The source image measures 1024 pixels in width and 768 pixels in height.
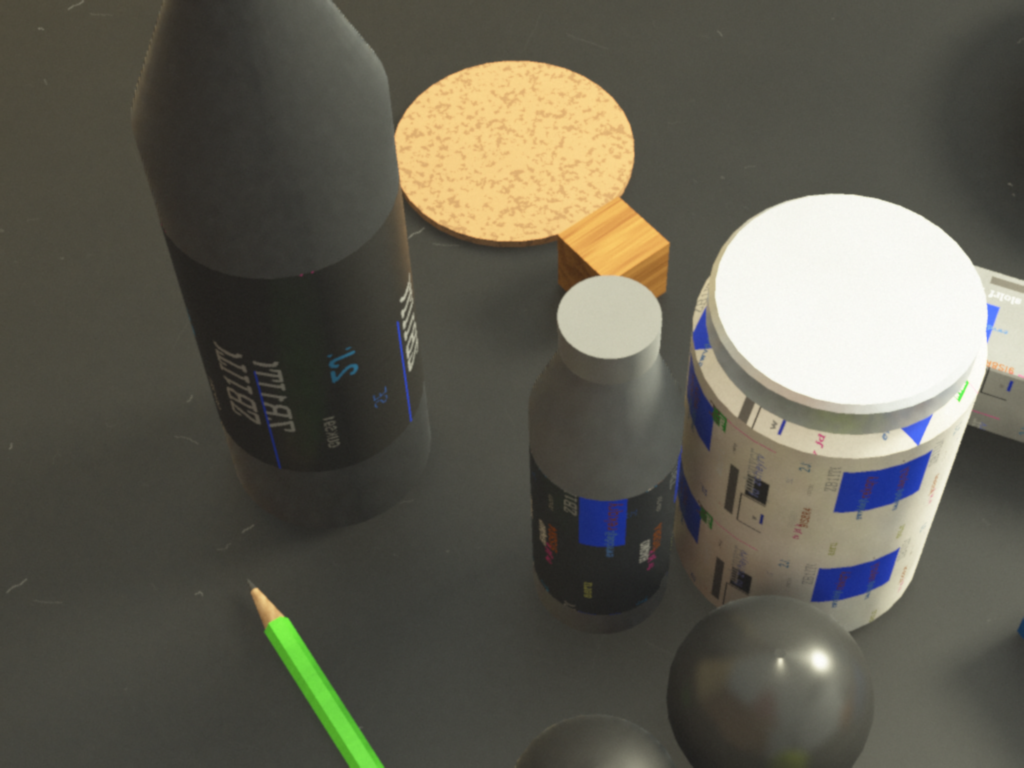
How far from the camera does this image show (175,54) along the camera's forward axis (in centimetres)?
46.3

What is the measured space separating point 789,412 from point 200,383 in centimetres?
27.0

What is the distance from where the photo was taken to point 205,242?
1.643 feet

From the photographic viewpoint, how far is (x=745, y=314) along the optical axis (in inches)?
19.82

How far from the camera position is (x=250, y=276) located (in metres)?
0.508

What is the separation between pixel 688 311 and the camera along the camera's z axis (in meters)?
0.685

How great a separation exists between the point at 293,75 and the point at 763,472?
184mm

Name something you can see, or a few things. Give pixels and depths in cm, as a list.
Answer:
- bottle [604,459]: 51.2 cm
- jar [825,404]: 48.6 cm

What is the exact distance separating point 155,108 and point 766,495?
0.216 m

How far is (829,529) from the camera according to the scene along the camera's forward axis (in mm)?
532

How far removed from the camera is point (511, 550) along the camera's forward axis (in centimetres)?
62.5

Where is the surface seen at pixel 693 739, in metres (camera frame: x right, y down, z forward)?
(0.057, 0.112, 0.536)

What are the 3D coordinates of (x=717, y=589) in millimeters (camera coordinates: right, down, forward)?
(72, 72, 593)

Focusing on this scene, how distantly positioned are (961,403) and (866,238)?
5.8 cm

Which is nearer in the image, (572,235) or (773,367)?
(773,367)

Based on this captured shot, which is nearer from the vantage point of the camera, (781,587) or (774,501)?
(774,501)

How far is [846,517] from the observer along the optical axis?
526 millimetres
